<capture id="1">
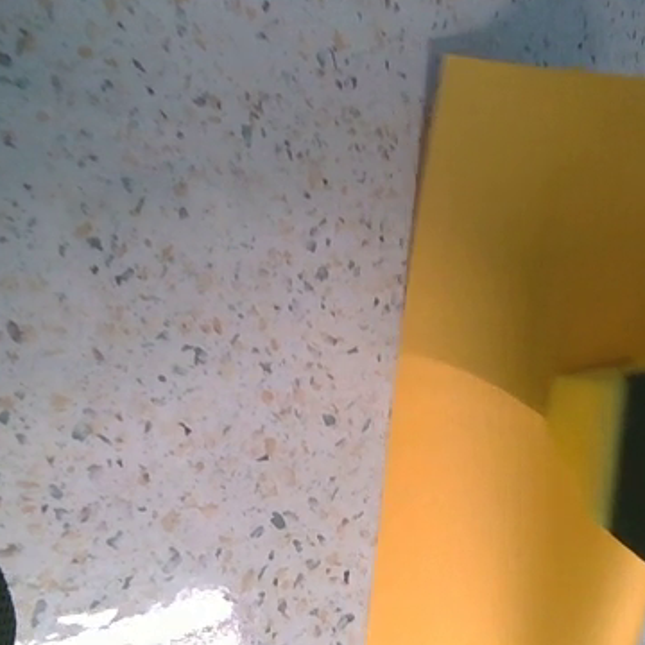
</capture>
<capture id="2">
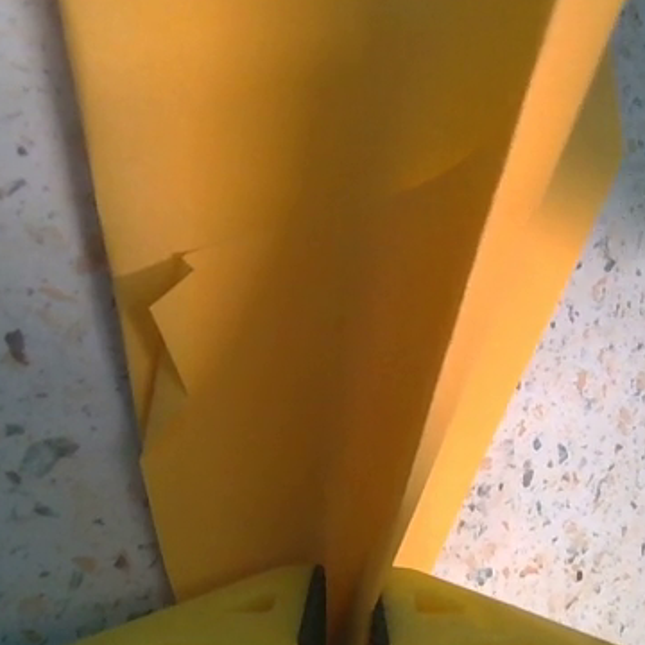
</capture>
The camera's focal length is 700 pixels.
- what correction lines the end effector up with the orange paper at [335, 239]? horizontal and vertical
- 1mm left, 44mm up.
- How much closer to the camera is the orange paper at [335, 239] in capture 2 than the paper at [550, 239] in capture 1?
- 94mm.
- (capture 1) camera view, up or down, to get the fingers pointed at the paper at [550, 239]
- Up.
